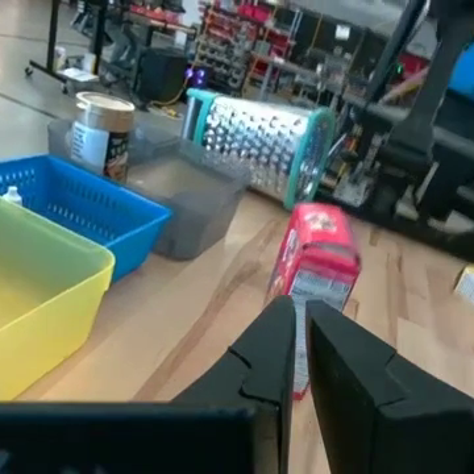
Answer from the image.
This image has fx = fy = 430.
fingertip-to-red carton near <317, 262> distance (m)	0.165
